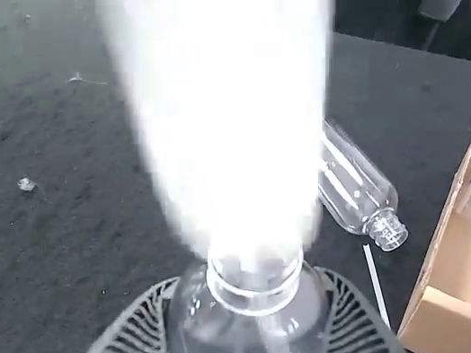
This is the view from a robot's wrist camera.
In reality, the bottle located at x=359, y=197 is 39 millimetres wide.
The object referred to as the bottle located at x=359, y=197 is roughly 76 millimetres long.
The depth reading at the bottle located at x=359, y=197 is 249 millimetres.
